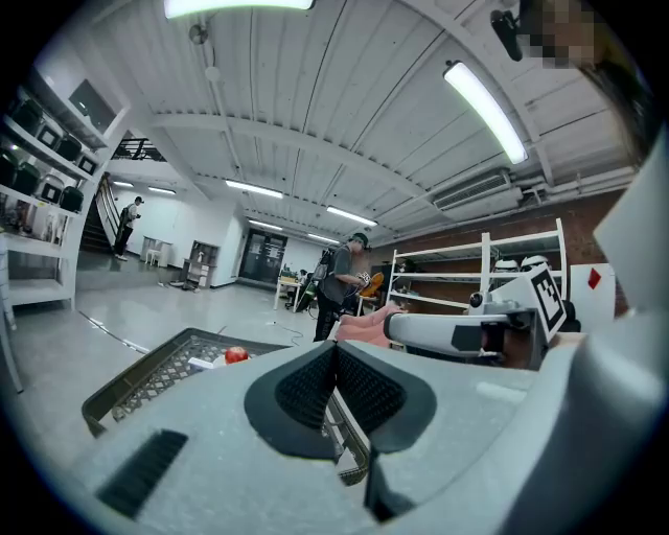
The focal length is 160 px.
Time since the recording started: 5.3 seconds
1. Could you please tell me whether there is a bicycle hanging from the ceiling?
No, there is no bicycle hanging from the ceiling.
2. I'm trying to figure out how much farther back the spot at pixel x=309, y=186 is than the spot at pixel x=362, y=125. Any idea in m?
Around 1.73 m
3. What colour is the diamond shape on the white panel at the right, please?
Red
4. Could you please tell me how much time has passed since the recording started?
5.3 seconds
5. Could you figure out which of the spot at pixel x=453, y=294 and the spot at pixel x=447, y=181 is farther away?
The spot at pixel x=453, y=294
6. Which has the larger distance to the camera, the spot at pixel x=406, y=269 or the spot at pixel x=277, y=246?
The spot at pixel x=277, y=246
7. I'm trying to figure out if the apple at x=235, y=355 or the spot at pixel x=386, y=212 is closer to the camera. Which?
The apple at x=235, y=355
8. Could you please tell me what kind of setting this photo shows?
An indoor workshop or lab space
